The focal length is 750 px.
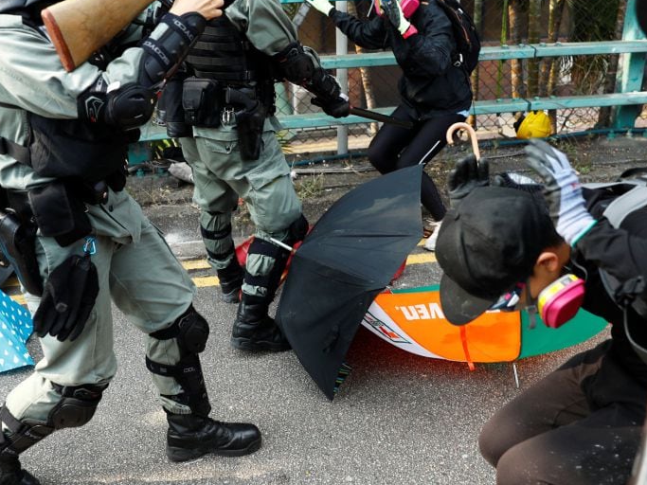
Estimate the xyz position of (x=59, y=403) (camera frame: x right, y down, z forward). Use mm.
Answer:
(-903, 548, 2557)

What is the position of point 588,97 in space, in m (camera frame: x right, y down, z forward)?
(2.16, -1.18, 6.13)

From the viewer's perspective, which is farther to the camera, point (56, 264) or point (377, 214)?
point (377, 214)

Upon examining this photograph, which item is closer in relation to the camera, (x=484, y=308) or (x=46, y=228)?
(x=484, y=308)

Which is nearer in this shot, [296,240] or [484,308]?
[484,308]

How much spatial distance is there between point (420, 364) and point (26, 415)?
1.68 m

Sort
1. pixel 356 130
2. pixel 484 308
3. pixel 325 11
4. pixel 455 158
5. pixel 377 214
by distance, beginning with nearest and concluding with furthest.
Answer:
pixel 484 308
pixel 377 214
pixel 325 11
pixel 455 158
pixel 356 130

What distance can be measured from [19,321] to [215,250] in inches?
40.5

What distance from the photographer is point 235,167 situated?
11.8 feet

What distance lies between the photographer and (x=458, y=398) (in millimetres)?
3171

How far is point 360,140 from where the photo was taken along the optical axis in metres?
8.31

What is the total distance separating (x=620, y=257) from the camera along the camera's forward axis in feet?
5.81

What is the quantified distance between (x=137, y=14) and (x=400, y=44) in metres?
2.37

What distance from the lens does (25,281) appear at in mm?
2511

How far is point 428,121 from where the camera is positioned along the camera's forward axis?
15.2 feet

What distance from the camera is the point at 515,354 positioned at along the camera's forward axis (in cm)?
306

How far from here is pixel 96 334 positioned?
8.46ft

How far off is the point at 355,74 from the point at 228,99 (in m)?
6.57

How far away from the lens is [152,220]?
5.13m

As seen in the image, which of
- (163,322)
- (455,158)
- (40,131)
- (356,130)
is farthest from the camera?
(356,130)

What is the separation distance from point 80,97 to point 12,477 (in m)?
1.40

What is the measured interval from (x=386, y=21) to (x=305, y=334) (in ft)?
7.45

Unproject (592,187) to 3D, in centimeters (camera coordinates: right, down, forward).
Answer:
(73, -15, 205)
